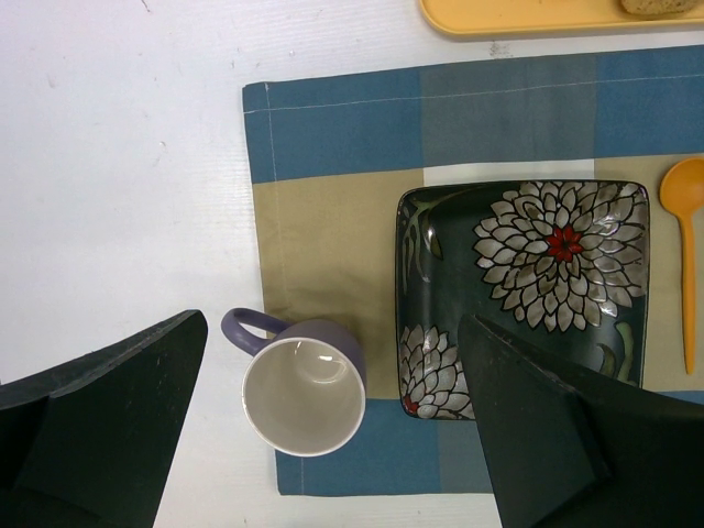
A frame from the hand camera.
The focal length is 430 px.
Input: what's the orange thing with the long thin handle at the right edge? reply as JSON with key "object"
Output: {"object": "spoon"}
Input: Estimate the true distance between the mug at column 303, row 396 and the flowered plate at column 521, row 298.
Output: 195 mm.
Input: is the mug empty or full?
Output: The mug is empty.
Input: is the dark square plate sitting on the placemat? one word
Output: Yes
